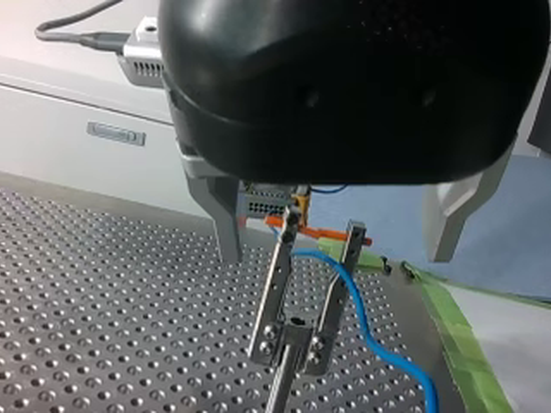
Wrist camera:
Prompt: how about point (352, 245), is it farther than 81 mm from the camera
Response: yes

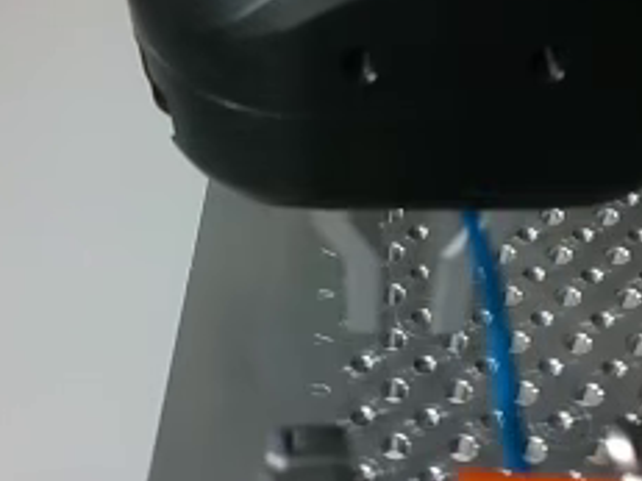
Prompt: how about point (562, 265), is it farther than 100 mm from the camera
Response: yes

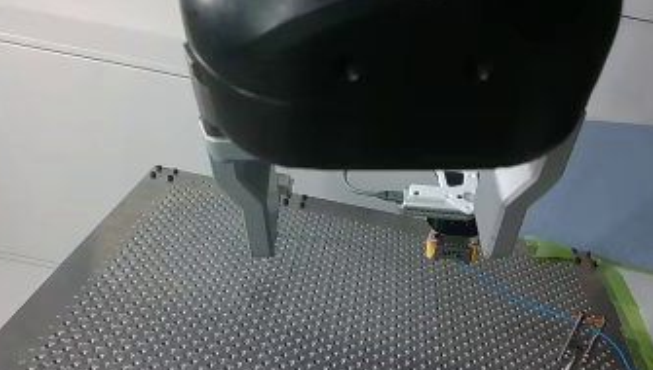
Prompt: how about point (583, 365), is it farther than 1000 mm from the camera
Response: no

